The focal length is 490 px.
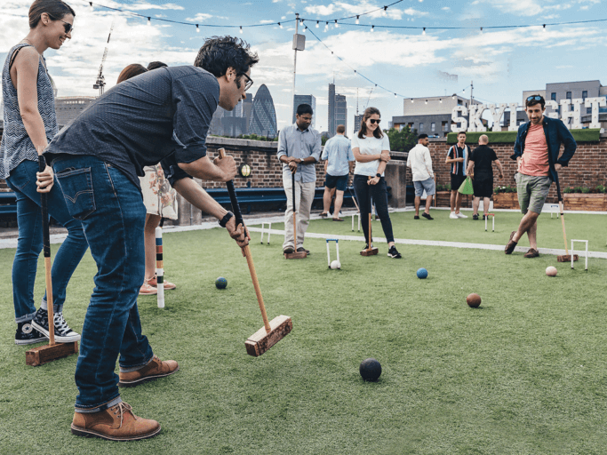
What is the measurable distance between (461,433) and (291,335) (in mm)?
1474

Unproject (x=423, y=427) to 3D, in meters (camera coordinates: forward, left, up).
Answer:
(2.07, -0.50, -0.84)

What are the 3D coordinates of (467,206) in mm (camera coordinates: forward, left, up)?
(17688, -5891, 748)

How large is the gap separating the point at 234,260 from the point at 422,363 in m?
3.77

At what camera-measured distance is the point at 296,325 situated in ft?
11.5

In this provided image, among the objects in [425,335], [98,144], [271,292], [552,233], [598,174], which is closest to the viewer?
[98,144]

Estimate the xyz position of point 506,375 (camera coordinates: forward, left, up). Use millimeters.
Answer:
(2604, -1069, -780)

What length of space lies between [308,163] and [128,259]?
469 cm

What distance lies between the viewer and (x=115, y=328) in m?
2.04

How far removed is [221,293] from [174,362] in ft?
5.88

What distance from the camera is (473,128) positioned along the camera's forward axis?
67.5 feet

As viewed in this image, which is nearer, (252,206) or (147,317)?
(147,317)

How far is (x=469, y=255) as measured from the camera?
656 cm

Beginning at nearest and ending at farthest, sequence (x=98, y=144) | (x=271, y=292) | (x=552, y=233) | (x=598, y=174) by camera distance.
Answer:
(x=98, y=144) → (x=271, y=292) → (x=552, y=233) → (x=598, y=174)

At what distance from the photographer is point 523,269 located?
555 centimetres

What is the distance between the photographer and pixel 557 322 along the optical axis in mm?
3546

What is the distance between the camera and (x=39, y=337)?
123 inches

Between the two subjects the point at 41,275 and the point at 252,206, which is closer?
the point at 41,275

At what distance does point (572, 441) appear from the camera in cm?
194

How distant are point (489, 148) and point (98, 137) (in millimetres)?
10977

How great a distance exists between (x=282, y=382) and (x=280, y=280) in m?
2.49

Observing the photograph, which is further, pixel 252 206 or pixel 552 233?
pixel 252 206

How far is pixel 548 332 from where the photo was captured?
3.31 m
